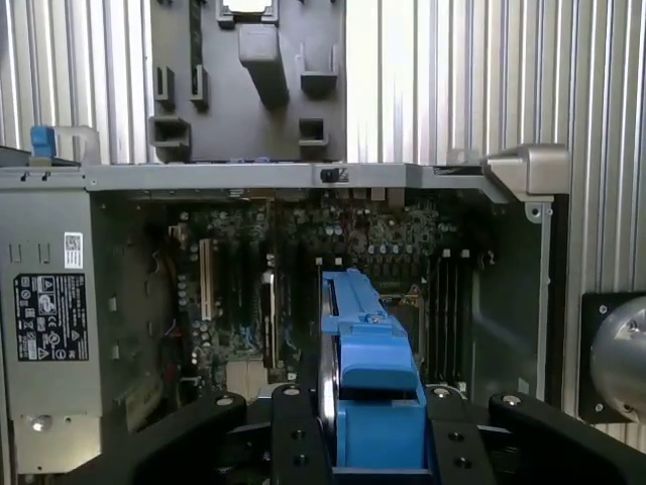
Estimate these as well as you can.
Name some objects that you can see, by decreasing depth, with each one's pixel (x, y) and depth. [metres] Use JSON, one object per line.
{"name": "round silver metal part", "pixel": [618, 353], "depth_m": 0.439}
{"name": "gray plastic panel", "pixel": [234, 123], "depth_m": 0.432}
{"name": "green circuit board", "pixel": [249, 272], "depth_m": 0.427}
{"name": "round silver metal part", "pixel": [38, 423], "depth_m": 0.288}

